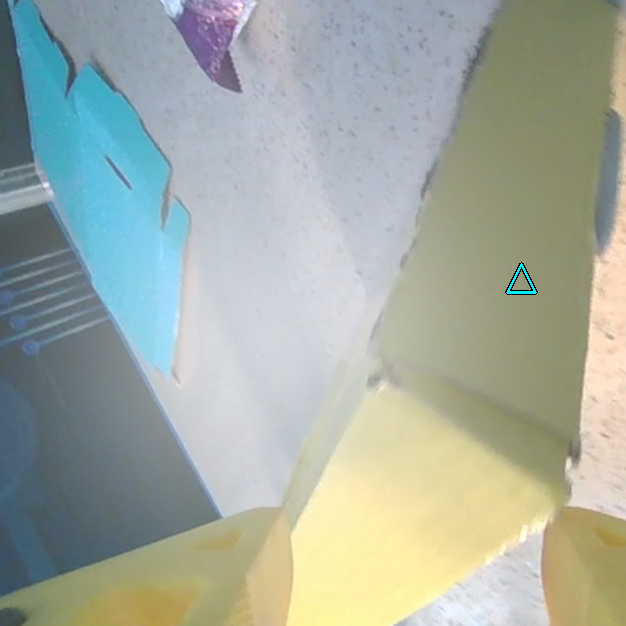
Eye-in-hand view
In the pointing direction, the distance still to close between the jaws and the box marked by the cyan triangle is 25 millimeters.
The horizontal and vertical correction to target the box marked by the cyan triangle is 16 millimeters right and 30 millimeters up.
